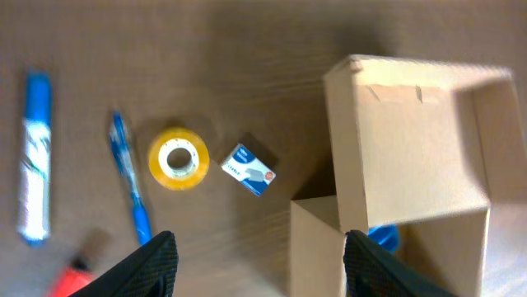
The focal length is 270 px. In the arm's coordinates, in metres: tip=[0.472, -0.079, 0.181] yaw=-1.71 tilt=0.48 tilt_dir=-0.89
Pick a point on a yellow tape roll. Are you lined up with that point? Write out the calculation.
Yellow tape roll: at (178, 178)
Going straight down, the gripper lands at: (202, 165)
Error right in the picture ~ -0.024 m
Error up in the picture ~ -0.012 m
Picture right, in the arm's axes = (cos(yaw), sin(yaw)) = (cos(-1.71), sin(-1.71)) = (-0.139, -0.990)
Picture up, in the arm's axes = (-sin(yaw), cos(yaw)) = (0.990, -0.139)
Move = error right * picture right + error up * picture up = -0.024 * (-0.139, -0.990) + (-0.012) * (0.990, -0.139) = (-0.009, 0.025) m
Goal = tip + move = (0.472, -0.079) + (-0.009, 0.025) = (0.463, -0.054) m
Distance to move = sqrt((-0.009)**2 + 0.025**2) = 0.027 m
Lined up (within 0.02 m)? 0.027 >= 0.02, so no
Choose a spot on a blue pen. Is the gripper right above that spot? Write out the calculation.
Blue pen: at (118, 131)
Going straight down, the gripper lands at: (202, 165)
Error right in the picture ~ -0.073 m
Error up in the picture ~ 0.032 m
Picture right, in the arm's axes = (cos(yaw), sin(yaw)) = (cos(-1.71), sin(-1.71)) = (-0.139, -0.990)
Picture up, in the arm's axes = (-sin(yaw), cos(yaw)) = (0.990, -0.139)
Move = error right * picture right + error up * picture up = -0.073 * (-0.139, -0.990) + 0.032 * (0.990, -0.139) = (0.042, 0.068) m
Goal = tip + move = (0.472, -0.079) + (0.042, 0.068) = (0.514, -0.011) m
Distance to move = sqrt(0.042**2 + 0.068**2) = 0.080 m
Lined up (within 0.02 m)? 0.080 >= 0.02, so no
